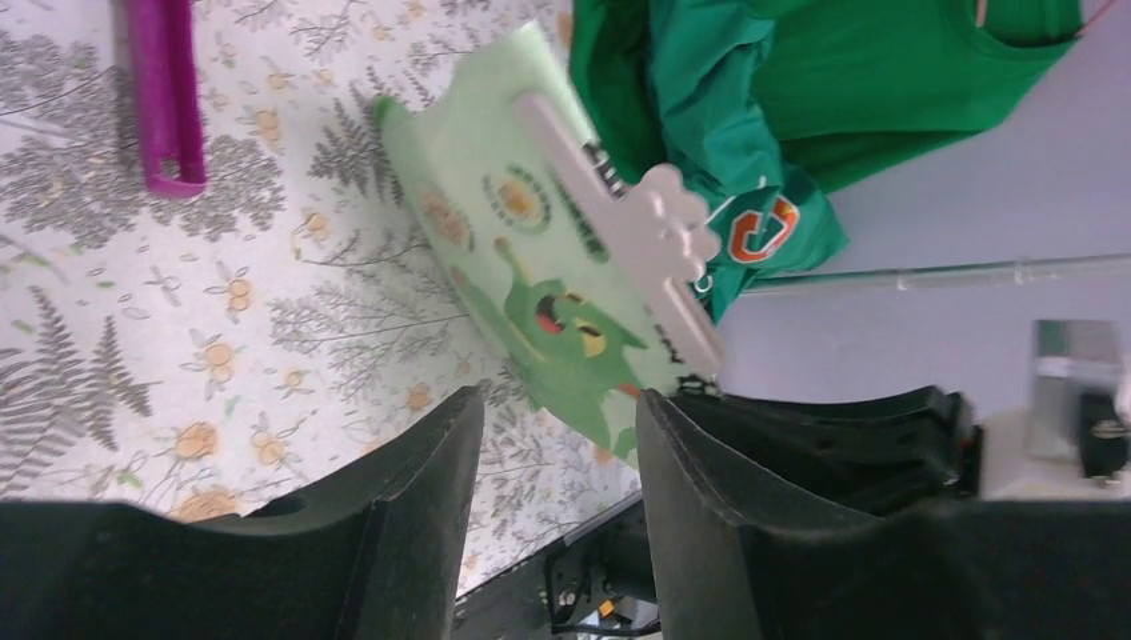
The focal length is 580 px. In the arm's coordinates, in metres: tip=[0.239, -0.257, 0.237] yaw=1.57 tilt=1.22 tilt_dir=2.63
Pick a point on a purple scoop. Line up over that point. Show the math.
Purple scoop: pixel (171, 132)
Going straight down, the gripper lands at: (197, 385)
Gap right in the picture ≈ -0.028 m
Gap up in the picture ≈ 0.115 m
Picture right, in the arm's axes = (cos(yaw), sin(yaw)) = (cos(1.57), sin(1.57)) = (0.001, 1.000)
Picture up, in the arm's axes = (-sin(yaw), cos(yaw)) = (-1.000, 0.001)
Move = gap right × picture right + gap up × picture up = -0.028 × (0.001, 1.000) + 0.115 × (-1.000, 0.001) = (-0.115, -0.028) m
Target = tip + move = (0.239, -0.257) + (-0.115, -0.028) = (0.124, -0.285) m
Length of the move = √((-0.115)² + (-0.028)²) = 0.118 m
Lined up before moving (within 0.02 m)? 0.118 ≥ 0.02, so no
